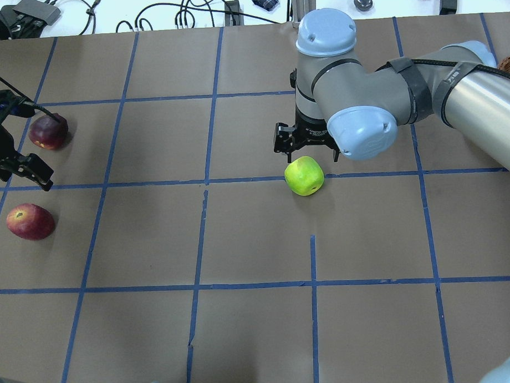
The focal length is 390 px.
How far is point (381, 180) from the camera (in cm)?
87.2
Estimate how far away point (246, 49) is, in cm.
105.0
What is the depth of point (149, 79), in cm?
103.5
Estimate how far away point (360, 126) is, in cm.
44.6
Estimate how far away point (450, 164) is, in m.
0.879
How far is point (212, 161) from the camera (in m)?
0.915
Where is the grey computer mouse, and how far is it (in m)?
(363, 2), 1.195 m
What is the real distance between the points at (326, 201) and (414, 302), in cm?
27.4
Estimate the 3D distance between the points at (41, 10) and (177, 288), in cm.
105.3
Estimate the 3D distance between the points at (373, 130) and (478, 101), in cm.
11.3
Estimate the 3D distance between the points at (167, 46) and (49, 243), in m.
0.591
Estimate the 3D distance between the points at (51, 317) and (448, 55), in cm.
87.3
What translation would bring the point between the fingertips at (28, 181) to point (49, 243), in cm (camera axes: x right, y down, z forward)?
-1.6, 13.7, 8.7
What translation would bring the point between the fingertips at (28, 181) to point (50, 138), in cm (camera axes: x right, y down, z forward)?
-4.8, -10.2, 13.9
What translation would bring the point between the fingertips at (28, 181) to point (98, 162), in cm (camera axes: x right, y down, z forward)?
4.9, -4.6, 16.9
